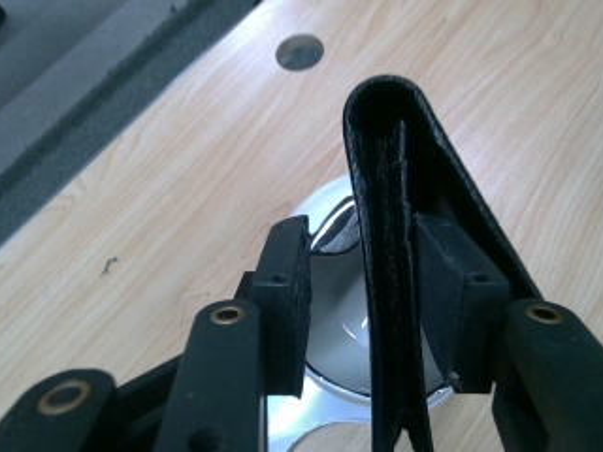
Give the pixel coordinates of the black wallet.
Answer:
(398,226)

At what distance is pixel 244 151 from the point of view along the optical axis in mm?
377

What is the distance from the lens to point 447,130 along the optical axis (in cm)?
34.8

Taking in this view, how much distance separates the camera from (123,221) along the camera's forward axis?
0.370 metres

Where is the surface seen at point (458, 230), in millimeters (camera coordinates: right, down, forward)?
(36, 1, 93)

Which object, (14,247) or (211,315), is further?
(14,247)

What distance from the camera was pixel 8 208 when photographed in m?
1.130

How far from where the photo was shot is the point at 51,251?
0.371 metres

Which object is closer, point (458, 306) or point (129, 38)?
point (458, 306)

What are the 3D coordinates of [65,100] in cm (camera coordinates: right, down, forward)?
(-69.4, -36.9, 123.1)

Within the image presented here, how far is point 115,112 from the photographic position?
1.189m

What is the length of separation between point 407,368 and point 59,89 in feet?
4.742

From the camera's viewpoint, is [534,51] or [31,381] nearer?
[31,381]

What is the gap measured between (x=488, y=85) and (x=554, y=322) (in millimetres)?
349

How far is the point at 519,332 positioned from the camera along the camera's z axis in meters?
0.065

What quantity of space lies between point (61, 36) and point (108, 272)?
4.341 feet

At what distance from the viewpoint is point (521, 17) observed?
0.381 m

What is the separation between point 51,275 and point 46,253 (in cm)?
2.4

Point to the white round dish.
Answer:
[330,326]
